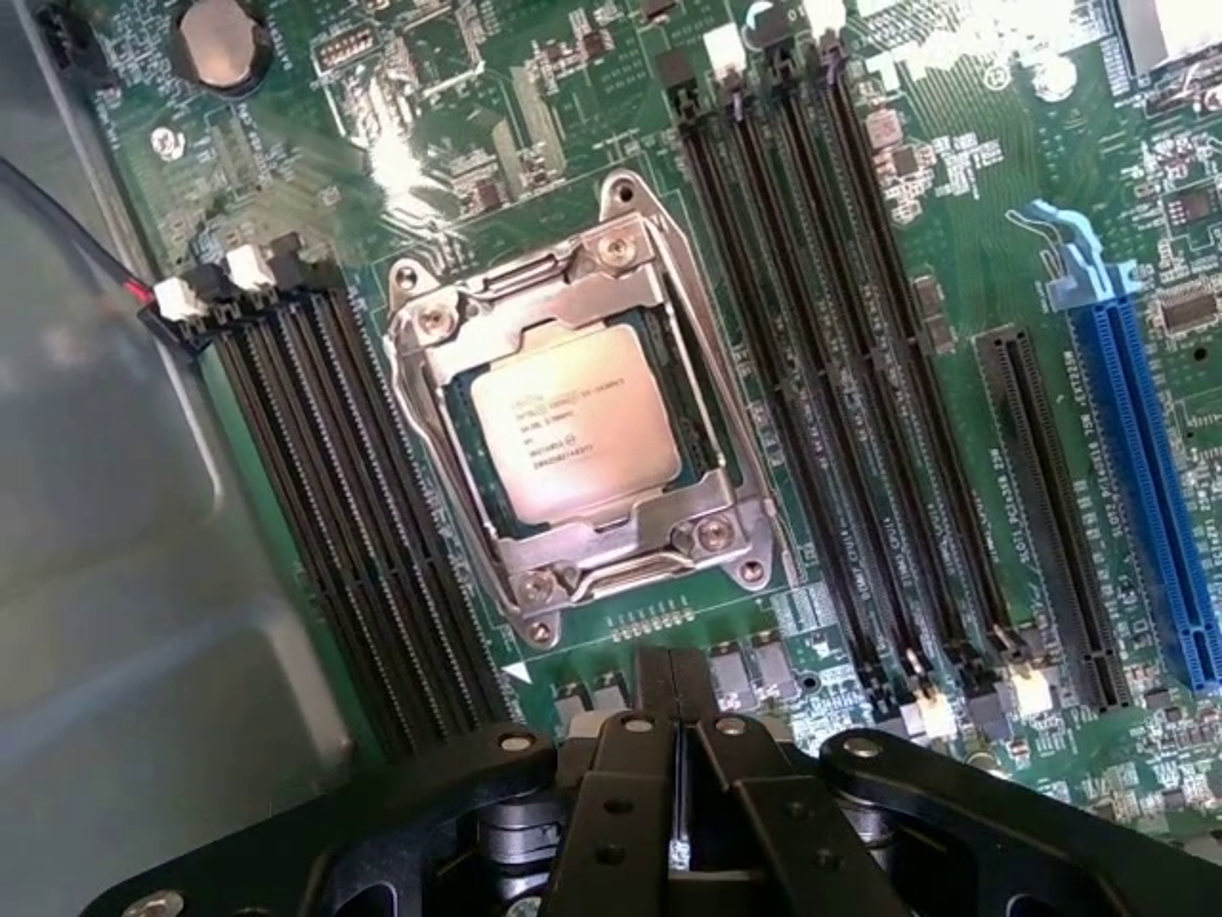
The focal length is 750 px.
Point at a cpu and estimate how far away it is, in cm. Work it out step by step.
Pixel: (569, 423)
Endpoints: (492, 456), (661, 391)
Span in the image = sqrt((661 - 492)^2 + (456 - 391)^2) = 181 px
Real span ≈ 4.3 cm
Distance = focal length * real span / span in the image = 750 * 4.3 / 181 = 17.8 cm
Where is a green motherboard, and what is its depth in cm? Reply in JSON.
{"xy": [898, 115], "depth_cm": 16.3}
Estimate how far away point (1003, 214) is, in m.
0.164
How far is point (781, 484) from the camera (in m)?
0.179
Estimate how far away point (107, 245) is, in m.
0.184
